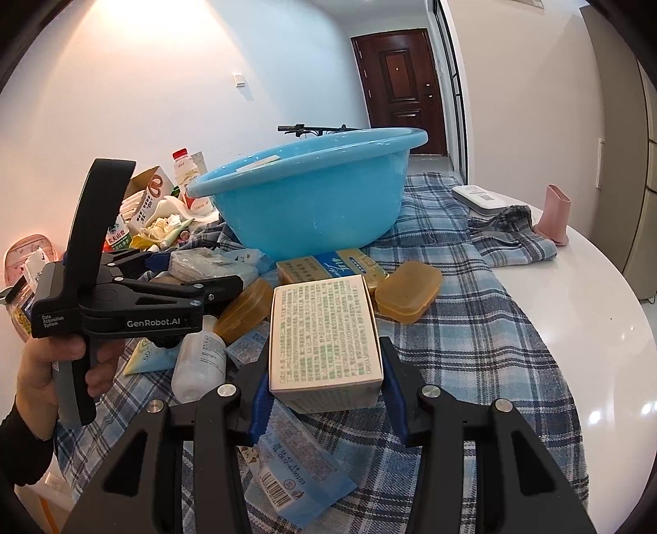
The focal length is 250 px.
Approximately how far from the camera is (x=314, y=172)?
18.7 cm

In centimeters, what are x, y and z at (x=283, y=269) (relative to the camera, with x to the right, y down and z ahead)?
(-3.7, -0.6, 20.4)

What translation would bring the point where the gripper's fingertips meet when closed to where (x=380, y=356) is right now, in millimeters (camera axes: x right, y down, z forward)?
(18, -7, -41)

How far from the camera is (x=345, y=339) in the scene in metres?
0.093

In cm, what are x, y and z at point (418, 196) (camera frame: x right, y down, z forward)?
(14.8, -13.2, 38.1)

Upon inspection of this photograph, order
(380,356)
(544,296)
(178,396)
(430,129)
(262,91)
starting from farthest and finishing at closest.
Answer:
1. (430,129)
2. (262,91)
3. (544,296)
4. (178,396)
5. (380,356)

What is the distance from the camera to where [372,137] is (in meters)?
0.348

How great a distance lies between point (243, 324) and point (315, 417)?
8.8 cm

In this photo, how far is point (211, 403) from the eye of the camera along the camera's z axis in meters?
0.066

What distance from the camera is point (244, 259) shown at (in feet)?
0.824

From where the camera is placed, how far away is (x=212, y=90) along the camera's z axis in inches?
37.46

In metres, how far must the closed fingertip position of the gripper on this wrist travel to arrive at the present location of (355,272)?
0.097

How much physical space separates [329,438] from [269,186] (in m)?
0.188

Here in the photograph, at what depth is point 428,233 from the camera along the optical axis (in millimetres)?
268

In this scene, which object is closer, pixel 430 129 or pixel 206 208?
pixel 206 208

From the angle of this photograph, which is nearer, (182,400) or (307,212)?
(182,400)

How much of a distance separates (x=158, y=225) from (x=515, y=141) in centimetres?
164.1

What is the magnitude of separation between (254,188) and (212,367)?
142mm

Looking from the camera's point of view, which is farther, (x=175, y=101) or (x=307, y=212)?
(x=175, y=101)

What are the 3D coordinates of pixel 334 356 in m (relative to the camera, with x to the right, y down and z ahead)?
(0.002, 0.029, 0.089)

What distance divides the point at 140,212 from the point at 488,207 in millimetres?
724

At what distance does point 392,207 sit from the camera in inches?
10.22

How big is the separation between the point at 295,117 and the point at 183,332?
201.3cm

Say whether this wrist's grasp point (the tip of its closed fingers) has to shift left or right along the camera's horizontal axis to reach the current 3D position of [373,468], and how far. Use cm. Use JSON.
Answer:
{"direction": "right", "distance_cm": 2.3}

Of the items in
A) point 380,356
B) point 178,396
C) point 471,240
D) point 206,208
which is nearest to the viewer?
point 380,356

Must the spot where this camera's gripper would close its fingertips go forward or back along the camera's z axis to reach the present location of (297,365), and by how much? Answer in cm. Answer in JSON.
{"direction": "back", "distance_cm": 4.1}

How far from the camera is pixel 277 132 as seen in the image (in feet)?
4.953
